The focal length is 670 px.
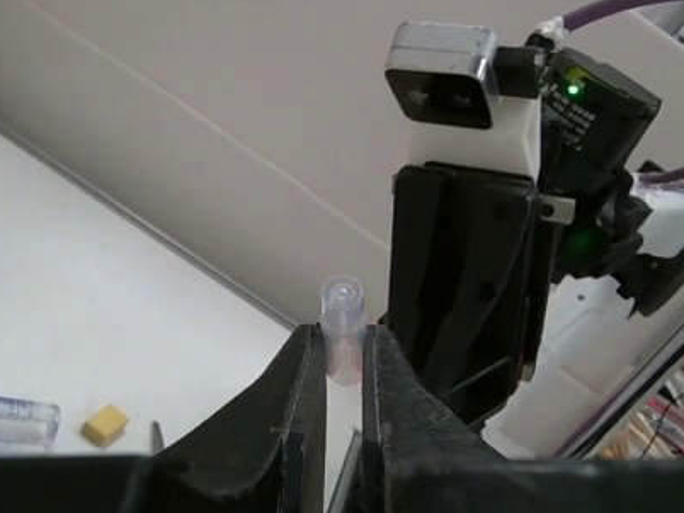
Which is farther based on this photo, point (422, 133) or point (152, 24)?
point (152, 24)

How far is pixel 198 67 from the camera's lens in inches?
33.46

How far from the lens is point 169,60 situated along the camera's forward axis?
854 millimetres

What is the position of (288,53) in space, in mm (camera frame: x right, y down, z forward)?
(-65, -249, 824)

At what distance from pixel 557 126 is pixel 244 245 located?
644 millimetres

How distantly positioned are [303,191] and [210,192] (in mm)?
128

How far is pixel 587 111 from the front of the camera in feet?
1.02

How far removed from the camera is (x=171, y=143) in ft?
2.91

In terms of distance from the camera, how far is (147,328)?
698 millimetres

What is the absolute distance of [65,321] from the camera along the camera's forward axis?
636 millimetres

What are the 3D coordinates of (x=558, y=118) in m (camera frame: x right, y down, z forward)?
(0.104, -0.067, 0.315)

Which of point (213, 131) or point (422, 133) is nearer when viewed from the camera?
point (422, 133)

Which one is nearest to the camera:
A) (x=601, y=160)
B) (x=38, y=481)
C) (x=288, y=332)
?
(x=38, y=481)

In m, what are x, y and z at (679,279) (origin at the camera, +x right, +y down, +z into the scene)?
(0.307, 0.021, 0.587)

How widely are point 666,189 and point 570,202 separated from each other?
0.994ft

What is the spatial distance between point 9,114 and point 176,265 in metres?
0.33

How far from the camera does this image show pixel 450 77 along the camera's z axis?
0.820 feet

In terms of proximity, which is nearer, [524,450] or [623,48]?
[623,48]

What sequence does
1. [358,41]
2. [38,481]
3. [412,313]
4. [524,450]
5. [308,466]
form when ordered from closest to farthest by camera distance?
[38,481] → [308,466] → [412,313] → [358,41] → [524,450]

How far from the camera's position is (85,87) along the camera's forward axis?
2.907 feet

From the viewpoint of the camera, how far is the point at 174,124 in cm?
87.9

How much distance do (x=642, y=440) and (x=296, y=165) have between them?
0.81 meters

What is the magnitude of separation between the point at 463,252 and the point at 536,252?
1.46 inches
